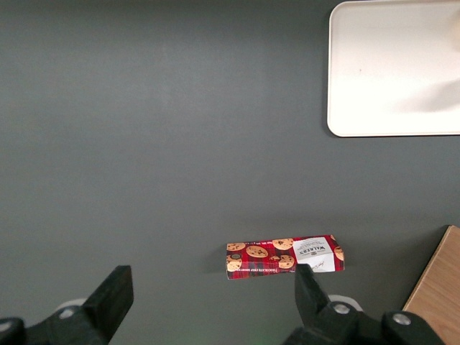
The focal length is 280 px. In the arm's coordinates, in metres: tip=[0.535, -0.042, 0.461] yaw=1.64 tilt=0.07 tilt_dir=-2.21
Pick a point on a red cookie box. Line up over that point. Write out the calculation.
Red cookie box: at (272, 256)
Going straight down, the gripper lands at: (237, 175)
Error right in the picture ~ 0.073 m
Error up in the picture ~ -0.162 m
Picture right, in the arm's axes = (cos(yaw), sin(yaw)) = (cos(1.64), sin(1.64)) = (-0.069, 0.998)
Picture up, in the arm's axes = (-sin(yaw), cos(yaw)) = (-0.998, -0.069)
Move = error right * picture right + error up * picture up = 0.073 * (-0.069, 0.998) + (-0.162) * (-0.998, -0.069) = (0.157, 0.084) m
Target = tip + move = (0.535, -0.042) + (0.157, 0.084) = (0.692, 0.042) m
Length of the move = sqrt(0.157**2 + 0.084**2) = 0.178 m
Already lined up (within 0.02 m)? 0.178 >= 0.02, so no
